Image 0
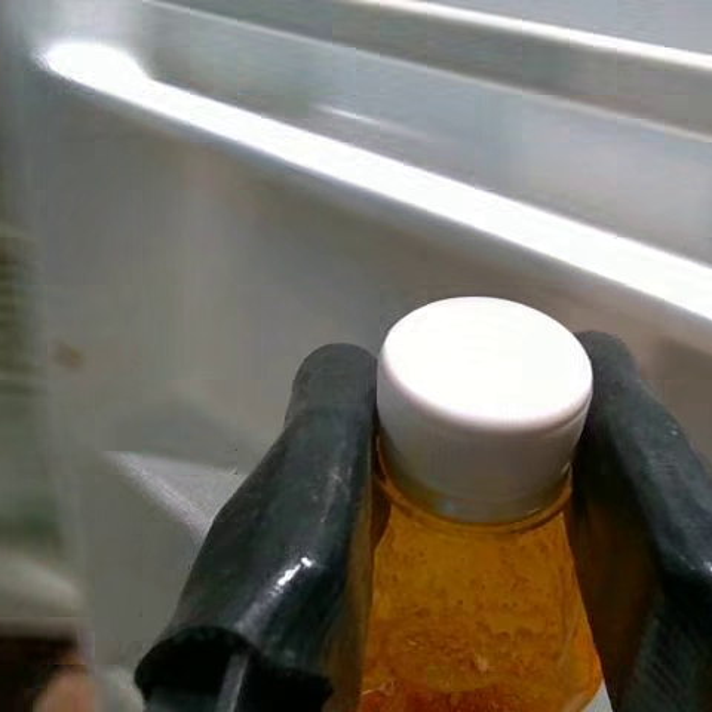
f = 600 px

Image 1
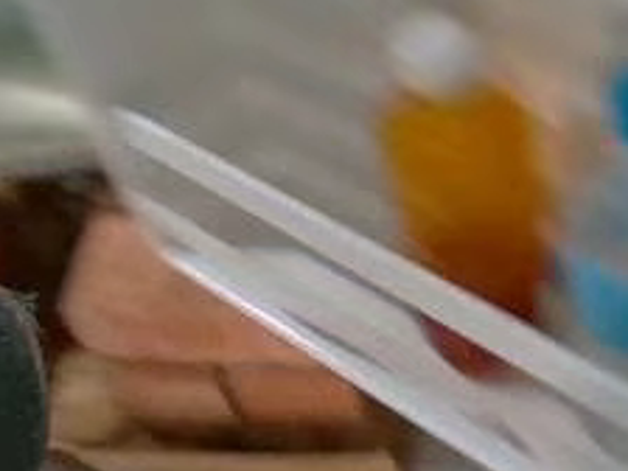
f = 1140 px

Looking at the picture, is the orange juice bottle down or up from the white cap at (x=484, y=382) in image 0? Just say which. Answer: down
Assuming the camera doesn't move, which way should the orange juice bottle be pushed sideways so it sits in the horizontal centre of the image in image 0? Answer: left
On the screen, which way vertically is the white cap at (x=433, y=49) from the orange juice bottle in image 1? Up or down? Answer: up
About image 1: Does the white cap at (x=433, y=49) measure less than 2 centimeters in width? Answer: no
